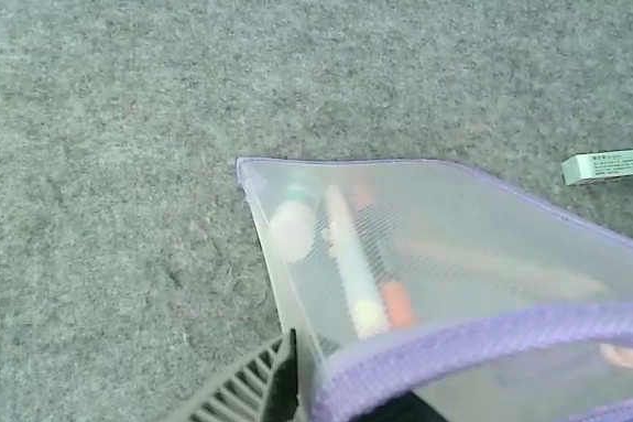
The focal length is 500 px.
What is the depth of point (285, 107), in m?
0.297
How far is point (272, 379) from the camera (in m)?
0.112
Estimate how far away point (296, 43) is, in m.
0.307
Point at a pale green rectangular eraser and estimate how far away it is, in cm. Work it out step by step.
Pixel: (612, 165)
Opposite edges: (609, 151), (613, 177)
Apparent span = √((613 - 609)² + (177 - 151)²) = 26 px
Real span ≈ 1.7 cm
Depth = focal length · real span / apparent span = 500 · 1.7 / 26 = 32.7 cm
